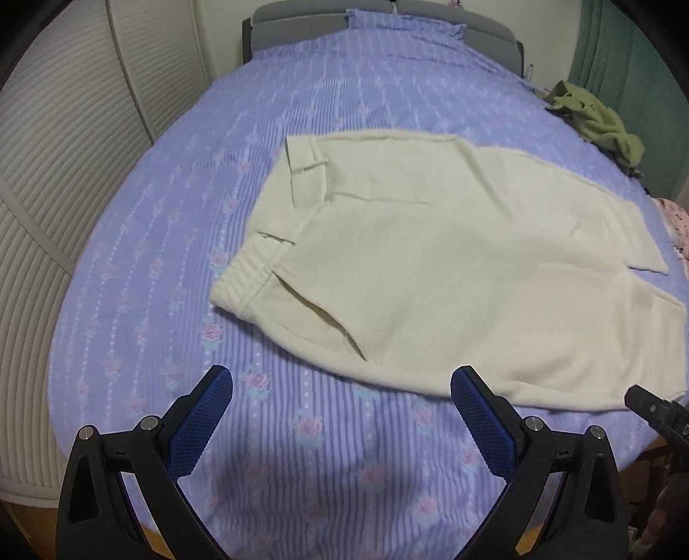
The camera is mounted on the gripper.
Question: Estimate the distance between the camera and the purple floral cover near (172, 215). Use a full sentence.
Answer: The image puts the purple floral cover near (172, 215) at a depth of 31.8 cm.

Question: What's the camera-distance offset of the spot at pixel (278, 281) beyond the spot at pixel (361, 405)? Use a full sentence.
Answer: Seen from the camera, the spot at pixel (278, 281) lies further off than the spot at pixel (361, 405) by about 3.3 cm.

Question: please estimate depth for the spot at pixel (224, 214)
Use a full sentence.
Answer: The spot at pixel (224, 214) has a depth from the camera of 30.9 cm.

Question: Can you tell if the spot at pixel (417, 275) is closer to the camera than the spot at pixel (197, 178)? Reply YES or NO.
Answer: YES

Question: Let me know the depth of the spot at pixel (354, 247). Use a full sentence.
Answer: Along the camera's viewing axis, the spot at pixel (354, 247) is 24.4 cm out.

